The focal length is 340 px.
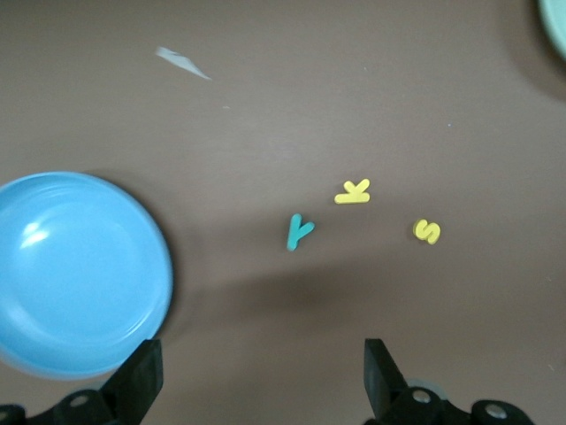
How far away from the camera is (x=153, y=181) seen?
0.334 metres

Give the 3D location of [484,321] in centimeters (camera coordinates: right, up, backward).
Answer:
(20.5, -10.9, -35.1)

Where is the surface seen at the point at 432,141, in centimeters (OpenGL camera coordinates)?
(14.3, 7.3, -33.1)

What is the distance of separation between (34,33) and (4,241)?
20.0 cm

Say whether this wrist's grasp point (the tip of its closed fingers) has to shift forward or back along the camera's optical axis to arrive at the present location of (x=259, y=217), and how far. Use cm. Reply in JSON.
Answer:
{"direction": "forward", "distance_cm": 17.4}

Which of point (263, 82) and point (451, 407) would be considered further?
point (263, 82)

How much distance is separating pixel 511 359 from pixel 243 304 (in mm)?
286

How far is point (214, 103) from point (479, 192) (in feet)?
0.897

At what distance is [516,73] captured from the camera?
324mm

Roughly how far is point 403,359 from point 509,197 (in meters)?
0.197

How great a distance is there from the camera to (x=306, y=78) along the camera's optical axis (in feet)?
1.062

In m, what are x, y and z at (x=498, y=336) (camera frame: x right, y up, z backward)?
(0.221, -0.124, -0.353)

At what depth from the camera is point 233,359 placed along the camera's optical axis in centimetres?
35.4

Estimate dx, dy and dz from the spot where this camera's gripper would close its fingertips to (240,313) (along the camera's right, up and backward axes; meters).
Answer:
(-0.036, -0.037, -0.185)

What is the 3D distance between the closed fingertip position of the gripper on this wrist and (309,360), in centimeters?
21.3

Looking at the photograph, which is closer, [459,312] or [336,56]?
[336,56]

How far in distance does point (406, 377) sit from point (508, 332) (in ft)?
0.381

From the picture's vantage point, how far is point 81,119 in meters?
0.328

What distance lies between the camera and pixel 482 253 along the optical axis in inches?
13.53

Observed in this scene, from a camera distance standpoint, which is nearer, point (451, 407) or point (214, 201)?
point (451, 407)

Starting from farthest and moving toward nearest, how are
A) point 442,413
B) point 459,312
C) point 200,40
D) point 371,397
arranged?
1. point 459,312
2. point 200,40
3. point 371,397
4. point 442,413

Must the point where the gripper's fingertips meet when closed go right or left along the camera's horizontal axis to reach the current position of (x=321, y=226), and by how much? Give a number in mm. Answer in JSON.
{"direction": "right", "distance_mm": 46}

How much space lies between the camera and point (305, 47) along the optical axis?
321mm

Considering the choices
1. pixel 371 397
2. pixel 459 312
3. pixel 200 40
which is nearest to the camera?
pixel 371 397

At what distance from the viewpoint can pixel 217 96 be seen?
326 millimetres

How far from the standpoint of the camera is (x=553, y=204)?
339 millimetres

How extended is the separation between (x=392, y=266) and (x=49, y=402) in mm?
386
